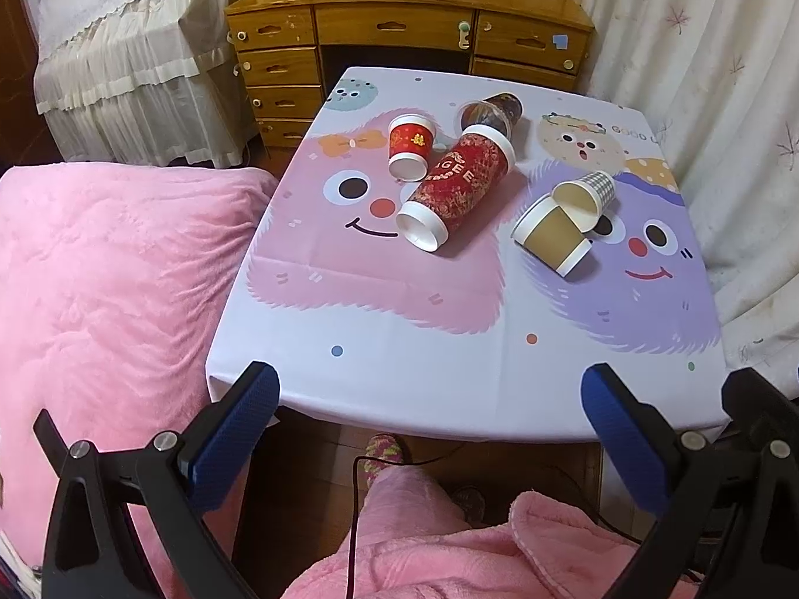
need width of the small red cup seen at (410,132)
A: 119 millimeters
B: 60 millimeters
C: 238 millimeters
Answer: B
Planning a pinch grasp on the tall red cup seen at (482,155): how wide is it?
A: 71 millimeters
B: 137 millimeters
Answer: A
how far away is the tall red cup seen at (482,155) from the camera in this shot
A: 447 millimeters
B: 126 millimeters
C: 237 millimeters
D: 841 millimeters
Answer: A
